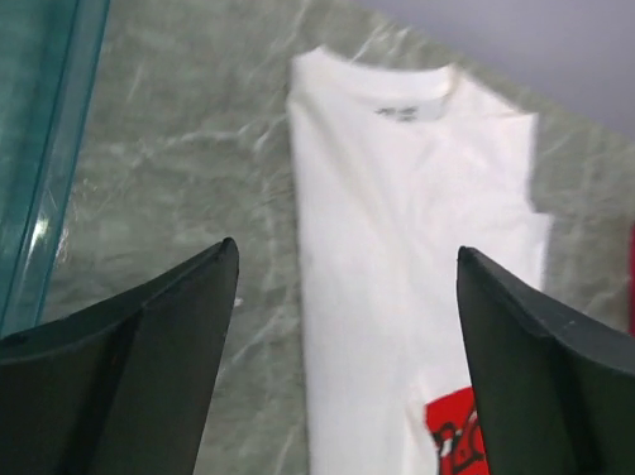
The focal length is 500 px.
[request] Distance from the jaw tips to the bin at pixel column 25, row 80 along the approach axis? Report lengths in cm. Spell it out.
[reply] Sixteen centimetres.
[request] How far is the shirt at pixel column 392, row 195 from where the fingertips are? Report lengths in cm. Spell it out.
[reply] Twenty-nine centimetres.
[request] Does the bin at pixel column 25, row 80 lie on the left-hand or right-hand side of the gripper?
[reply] Left.
